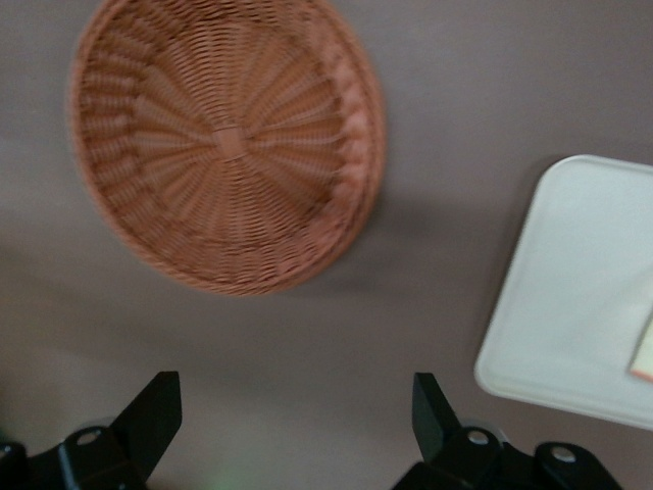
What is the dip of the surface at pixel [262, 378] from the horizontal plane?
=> 0°
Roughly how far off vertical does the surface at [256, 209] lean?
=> 86°
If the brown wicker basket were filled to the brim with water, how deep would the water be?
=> 48 millimetres
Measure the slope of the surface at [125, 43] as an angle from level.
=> 58°
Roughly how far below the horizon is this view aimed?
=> 72°
